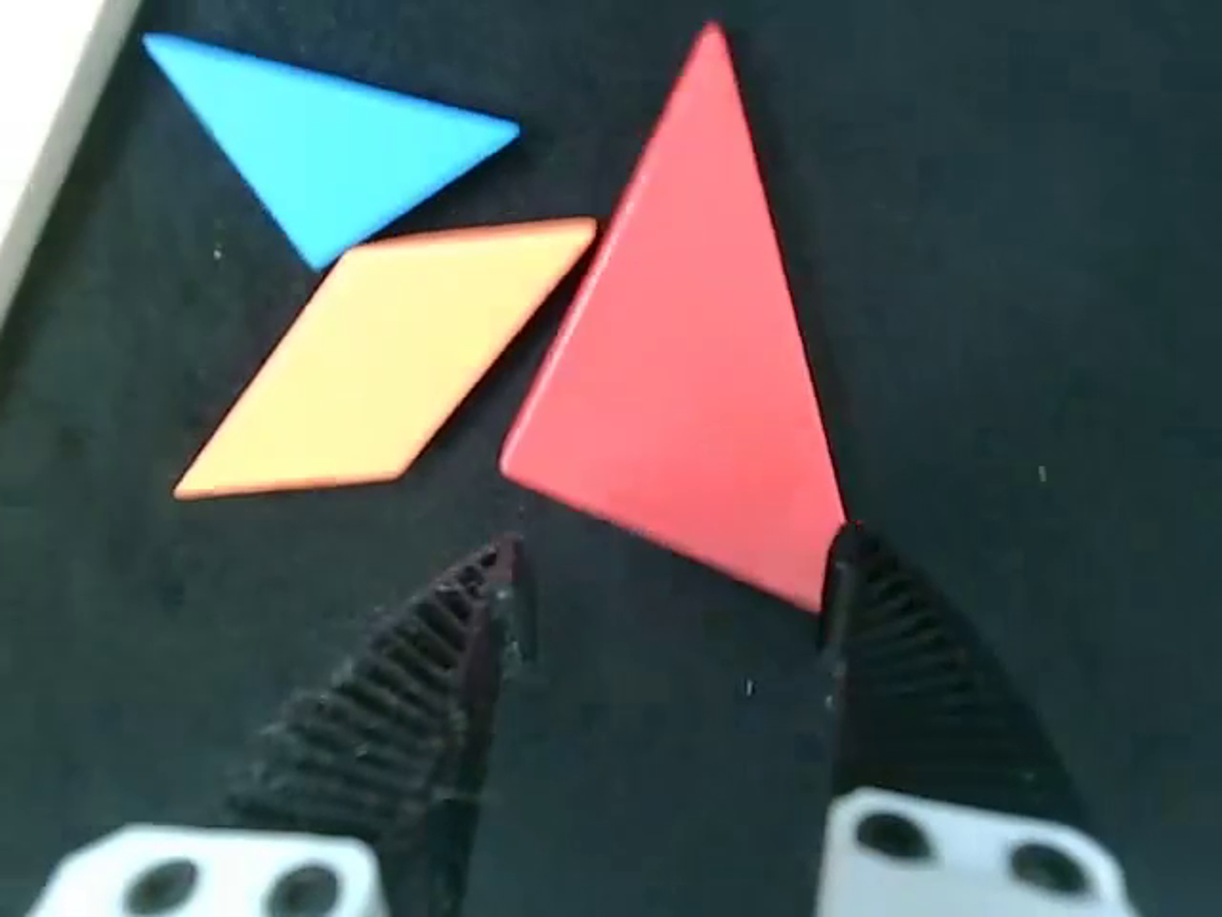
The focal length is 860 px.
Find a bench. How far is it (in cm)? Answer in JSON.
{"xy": [1068, 232], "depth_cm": 13.3}
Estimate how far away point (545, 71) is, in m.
0.122
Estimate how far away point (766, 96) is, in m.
0.124
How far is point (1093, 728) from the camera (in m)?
0.175
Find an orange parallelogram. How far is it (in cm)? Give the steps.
Position in the image: (394, 354)
Edges: (311, 298), (451, 413)
Span in pixels = sqrt((451 - 311)^2 + (413 - 298)^2) = 181 px
Actual span: about 2.7 cm
Distance = focal length * actual span / span in pixels = 860 * 2.7 / 181 = 12.8 cm
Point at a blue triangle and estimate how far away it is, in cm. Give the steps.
Position in the image: (325, 132)
Edges: (290, 242), (333, 78)
Span in pixels = sqrt((333 - 290)^2 + (242 - 78)^2) = 170 px
Actual span: about 2.3 cm
Distance = focal length * actual span / span in pixels = 860 * 2.3 / 170 = 11.6 cm
